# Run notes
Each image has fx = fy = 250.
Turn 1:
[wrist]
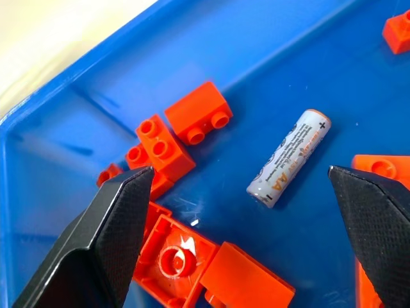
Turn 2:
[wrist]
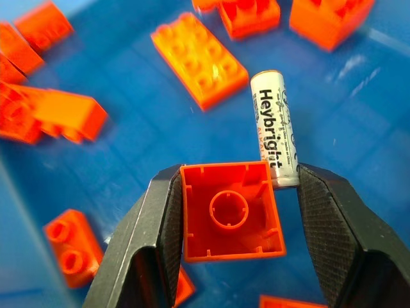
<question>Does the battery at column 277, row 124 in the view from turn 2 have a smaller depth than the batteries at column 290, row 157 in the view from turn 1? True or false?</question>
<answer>True</answer>
